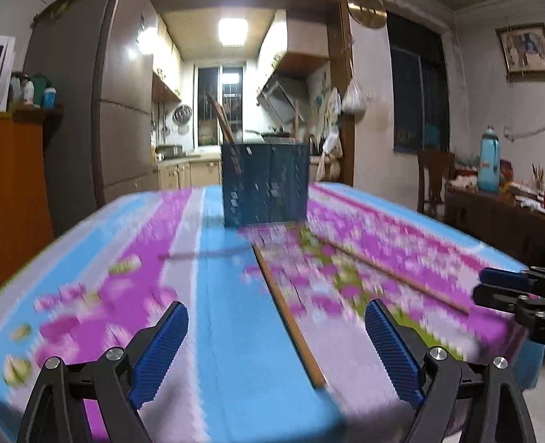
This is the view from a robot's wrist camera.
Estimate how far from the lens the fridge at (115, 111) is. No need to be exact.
Around 82 cm

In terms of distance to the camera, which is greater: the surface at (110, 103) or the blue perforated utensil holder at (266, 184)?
The surface at (110, 103)

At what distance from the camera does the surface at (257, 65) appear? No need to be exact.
Around 306 cm

